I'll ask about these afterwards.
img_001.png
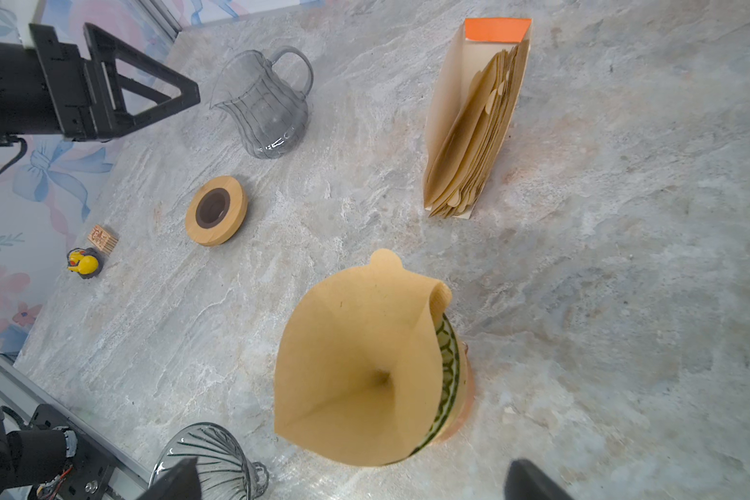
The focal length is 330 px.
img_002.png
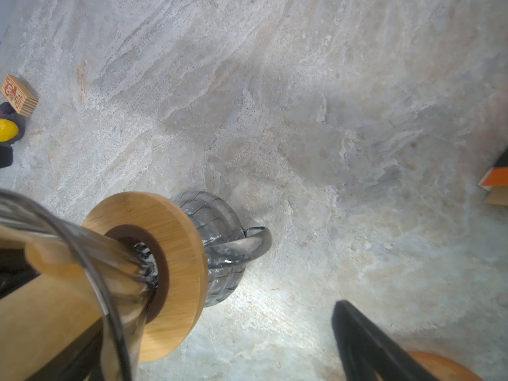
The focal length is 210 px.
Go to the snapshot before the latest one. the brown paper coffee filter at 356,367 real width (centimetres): 8.6
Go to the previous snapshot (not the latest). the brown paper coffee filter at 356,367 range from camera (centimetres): 21.3
